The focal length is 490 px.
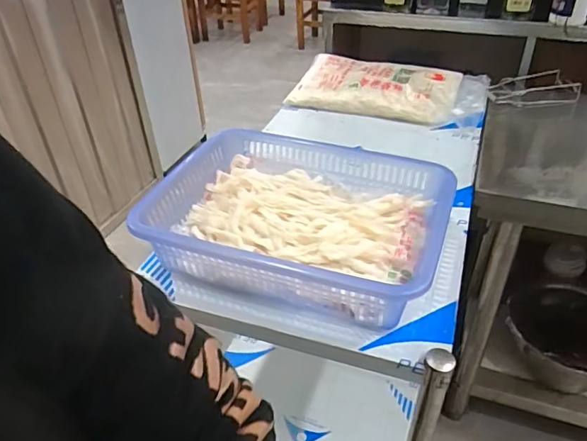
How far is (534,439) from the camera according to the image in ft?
4.134

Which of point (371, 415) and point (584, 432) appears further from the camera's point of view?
point (584, 432)

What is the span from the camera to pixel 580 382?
42.42 inches

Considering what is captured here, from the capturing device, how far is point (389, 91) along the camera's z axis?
108.6 cm

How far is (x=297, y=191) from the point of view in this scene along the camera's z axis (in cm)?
75.6

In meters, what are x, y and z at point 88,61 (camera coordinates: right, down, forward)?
(-0.724, -0.563, 1.753)

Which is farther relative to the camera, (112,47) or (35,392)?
(112,47)

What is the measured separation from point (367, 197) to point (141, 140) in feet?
4.737

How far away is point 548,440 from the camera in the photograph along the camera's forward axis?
49.44 inches

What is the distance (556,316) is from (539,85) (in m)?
0.577

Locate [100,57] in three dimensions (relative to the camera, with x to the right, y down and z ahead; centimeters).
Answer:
(-70.1, -59.2, 179.8)

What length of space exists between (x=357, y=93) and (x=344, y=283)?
65.4 cm

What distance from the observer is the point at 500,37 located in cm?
116.4

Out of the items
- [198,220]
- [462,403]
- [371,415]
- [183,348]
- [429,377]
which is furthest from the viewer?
[462,403]

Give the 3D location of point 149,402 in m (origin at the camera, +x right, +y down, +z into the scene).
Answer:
(-0.076, 0.096, 0.261)

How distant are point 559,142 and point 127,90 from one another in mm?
1503

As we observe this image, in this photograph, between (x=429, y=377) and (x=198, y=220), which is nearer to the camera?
(x=429, y=377)

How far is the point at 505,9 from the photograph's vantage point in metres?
1.113

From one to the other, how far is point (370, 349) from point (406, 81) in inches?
29.98

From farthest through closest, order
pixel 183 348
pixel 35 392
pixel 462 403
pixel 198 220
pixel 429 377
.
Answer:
pixel 462 403, pixel 198 220, pixel 429 377, pixel 183 348, pixel 35 392

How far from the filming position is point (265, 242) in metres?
0.687

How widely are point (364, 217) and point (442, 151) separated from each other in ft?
1.269

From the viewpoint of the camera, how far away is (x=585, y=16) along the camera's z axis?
106.1cm
